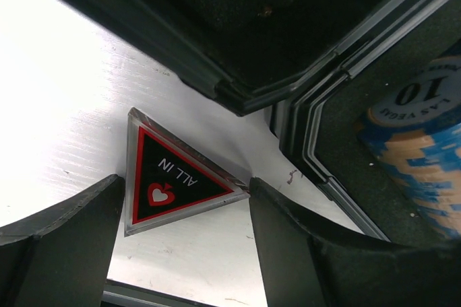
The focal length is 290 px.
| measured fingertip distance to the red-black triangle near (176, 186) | 0.6 cm. |
